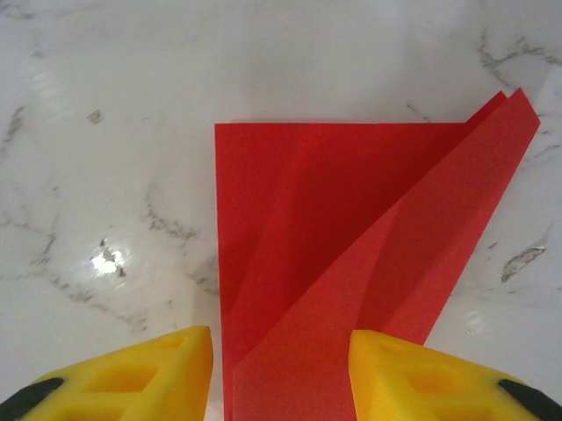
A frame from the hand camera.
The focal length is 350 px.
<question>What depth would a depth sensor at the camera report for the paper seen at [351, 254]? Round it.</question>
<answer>9 cm.</answer>
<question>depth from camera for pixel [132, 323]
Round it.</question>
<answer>10 cm.</answer>
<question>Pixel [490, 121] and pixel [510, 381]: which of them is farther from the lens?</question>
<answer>Pixel [490, 121].</answer>
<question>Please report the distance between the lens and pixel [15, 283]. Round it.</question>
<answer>10 cm.</answer>
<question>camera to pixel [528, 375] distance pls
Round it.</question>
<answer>10 cm.</answer>
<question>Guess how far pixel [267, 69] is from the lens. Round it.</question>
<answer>9 cm.</answer>
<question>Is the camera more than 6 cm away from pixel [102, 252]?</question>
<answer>Yes.</answer>
